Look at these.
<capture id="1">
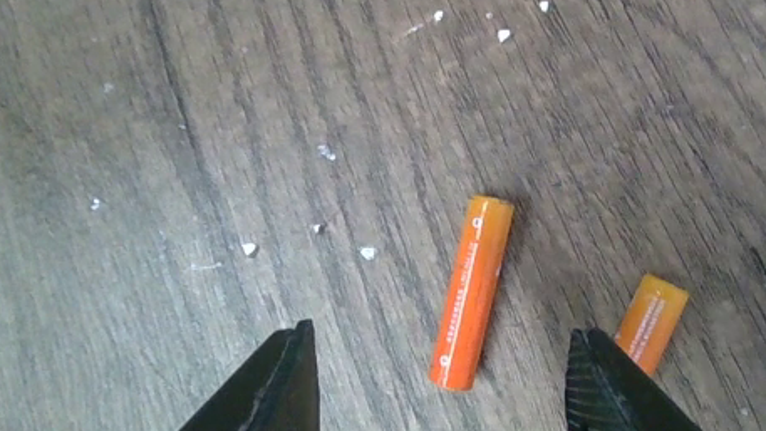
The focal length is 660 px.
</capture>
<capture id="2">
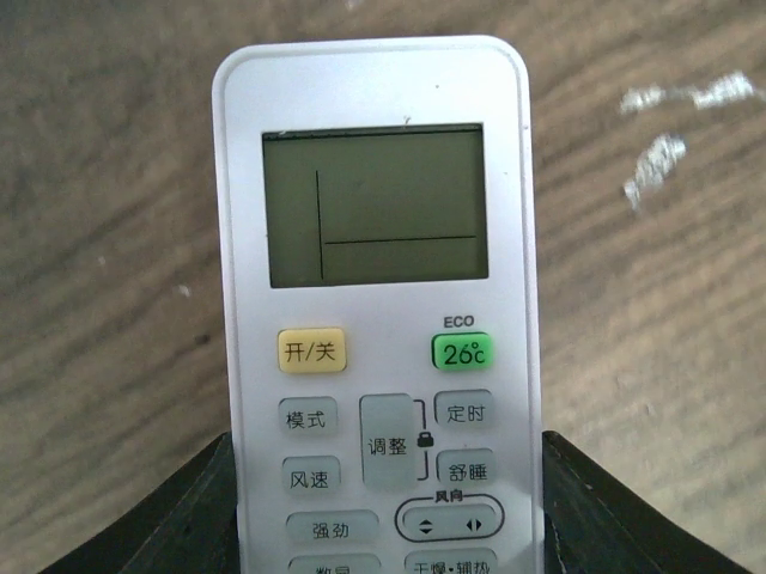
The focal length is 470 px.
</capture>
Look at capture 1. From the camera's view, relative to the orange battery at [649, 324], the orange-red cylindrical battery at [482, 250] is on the left.
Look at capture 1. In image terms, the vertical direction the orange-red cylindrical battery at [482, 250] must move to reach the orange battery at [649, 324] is down.
